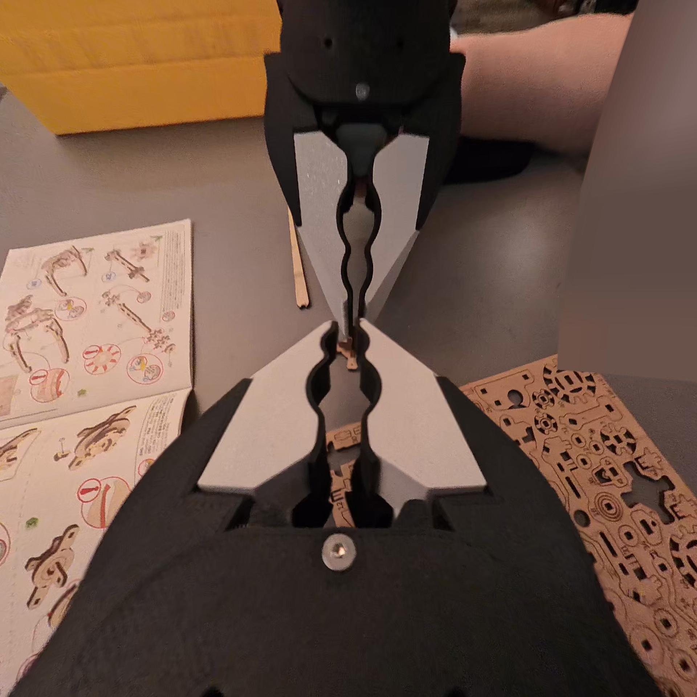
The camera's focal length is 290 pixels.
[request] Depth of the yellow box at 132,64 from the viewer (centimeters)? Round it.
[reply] 26 cm
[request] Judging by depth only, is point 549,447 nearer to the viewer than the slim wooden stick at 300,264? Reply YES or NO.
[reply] YES
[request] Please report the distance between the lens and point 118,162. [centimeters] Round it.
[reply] 29 cm
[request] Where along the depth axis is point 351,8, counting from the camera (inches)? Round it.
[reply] 5 in
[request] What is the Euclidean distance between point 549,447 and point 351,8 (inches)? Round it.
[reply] 9 in
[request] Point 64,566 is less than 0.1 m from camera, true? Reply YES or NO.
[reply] NO
